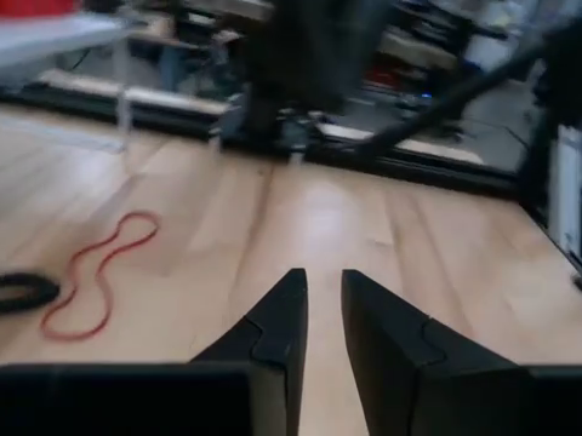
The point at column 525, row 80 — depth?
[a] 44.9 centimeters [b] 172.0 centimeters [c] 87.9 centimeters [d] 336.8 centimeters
[a]
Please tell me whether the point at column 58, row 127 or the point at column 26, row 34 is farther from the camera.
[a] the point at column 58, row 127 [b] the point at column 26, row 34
[a]
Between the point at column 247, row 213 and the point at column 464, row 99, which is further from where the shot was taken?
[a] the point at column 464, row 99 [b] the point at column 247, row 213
[a]
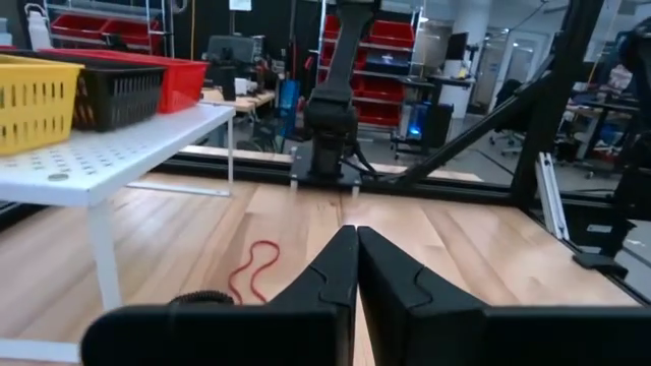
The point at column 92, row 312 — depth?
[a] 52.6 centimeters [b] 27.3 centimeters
[b]
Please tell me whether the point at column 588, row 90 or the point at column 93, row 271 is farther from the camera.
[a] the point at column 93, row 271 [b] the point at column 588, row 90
[b]
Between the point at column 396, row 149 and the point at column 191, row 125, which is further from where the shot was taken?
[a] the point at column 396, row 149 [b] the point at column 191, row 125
[a]
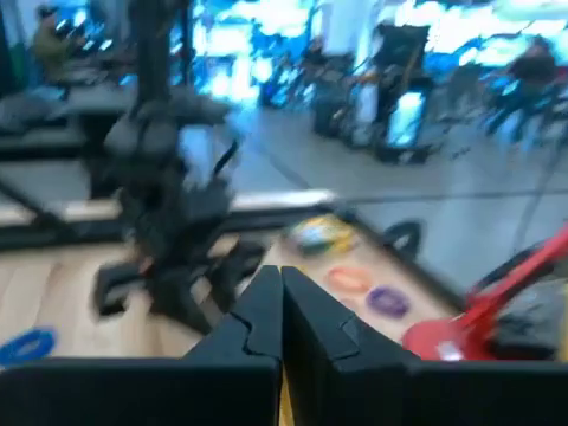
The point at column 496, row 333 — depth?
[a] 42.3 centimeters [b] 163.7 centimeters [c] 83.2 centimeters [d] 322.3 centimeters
[a]
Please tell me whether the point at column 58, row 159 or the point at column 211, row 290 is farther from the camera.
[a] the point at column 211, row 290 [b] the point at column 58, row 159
[b]
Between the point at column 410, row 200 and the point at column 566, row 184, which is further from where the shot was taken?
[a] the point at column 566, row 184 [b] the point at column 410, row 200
[a]
